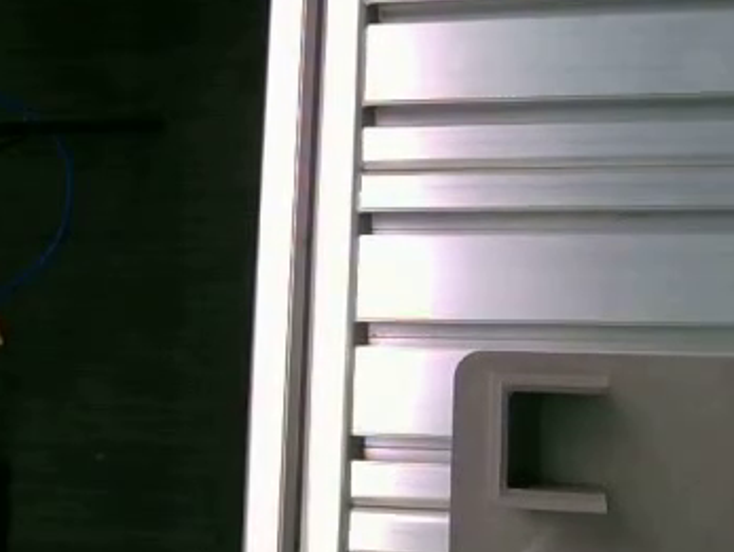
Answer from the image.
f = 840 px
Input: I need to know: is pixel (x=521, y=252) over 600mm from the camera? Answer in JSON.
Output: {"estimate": false}
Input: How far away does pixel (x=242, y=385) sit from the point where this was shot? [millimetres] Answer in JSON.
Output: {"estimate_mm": 1062}
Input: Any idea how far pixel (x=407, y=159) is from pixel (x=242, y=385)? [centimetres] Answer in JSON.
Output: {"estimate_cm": 80.6}
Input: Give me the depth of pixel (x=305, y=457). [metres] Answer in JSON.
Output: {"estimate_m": 0.288}
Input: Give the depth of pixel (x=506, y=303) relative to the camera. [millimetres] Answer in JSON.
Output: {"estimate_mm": 284}
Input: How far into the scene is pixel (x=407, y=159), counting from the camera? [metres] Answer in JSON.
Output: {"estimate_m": 0.295}
